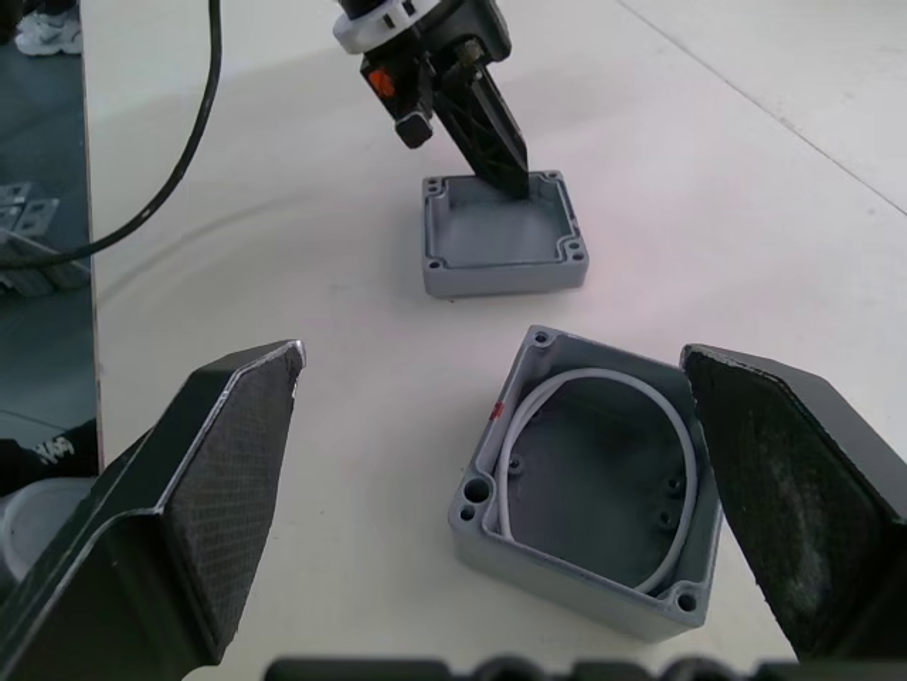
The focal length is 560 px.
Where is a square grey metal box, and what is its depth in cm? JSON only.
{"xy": [492, 244], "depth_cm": 26.1}
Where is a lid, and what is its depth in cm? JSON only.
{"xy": [811, 481], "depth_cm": 6.7}
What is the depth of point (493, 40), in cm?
23.4
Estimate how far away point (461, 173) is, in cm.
31.3
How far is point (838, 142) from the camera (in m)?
0.31
